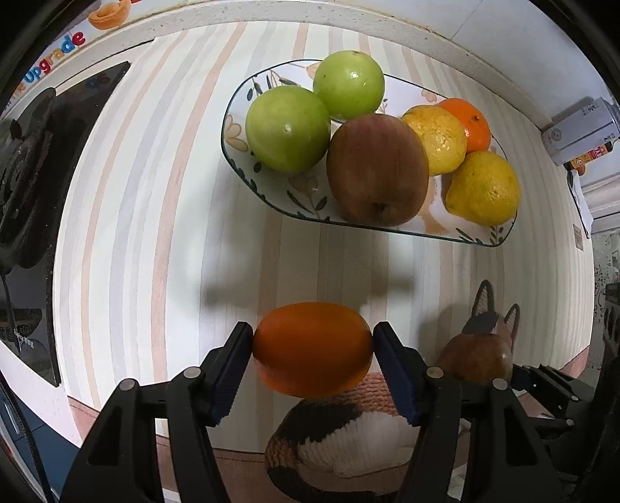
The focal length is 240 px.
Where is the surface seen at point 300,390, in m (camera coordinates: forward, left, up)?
(0.093, 0.005, -0.055)

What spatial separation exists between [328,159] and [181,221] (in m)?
0.111

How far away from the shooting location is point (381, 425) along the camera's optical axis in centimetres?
15.7

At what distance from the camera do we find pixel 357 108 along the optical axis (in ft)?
0.463

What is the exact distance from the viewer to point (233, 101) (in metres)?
0.137

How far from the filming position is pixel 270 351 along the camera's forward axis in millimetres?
96

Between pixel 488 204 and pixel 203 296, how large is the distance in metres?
0.213

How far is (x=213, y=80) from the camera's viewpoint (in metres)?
0.167

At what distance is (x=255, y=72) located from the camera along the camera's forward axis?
0.173 meters

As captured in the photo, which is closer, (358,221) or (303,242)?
(358,221)

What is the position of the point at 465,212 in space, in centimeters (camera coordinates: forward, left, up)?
(15.5, -12.0, 4.0)

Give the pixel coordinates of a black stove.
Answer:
(27,184)

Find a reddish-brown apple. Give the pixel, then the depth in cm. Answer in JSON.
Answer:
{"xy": [377, 168], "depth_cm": 10.5}

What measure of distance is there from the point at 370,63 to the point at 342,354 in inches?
7.12

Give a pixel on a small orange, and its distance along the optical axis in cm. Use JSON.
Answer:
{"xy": [467, 123], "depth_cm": 13.9}

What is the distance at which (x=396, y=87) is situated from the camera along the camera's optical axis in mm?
168

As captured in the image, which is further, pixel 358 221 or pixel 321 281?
pixel 321 281

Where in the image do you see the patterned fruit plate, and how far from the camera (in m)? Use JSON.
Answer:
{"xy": [305, 197], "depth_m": 0.153}

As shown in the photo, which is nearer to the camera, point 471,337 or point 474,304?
point 471,337

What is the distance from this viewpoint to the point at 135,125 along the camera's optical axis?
0.497ft

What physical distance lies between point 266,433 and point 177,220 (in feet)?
0.566
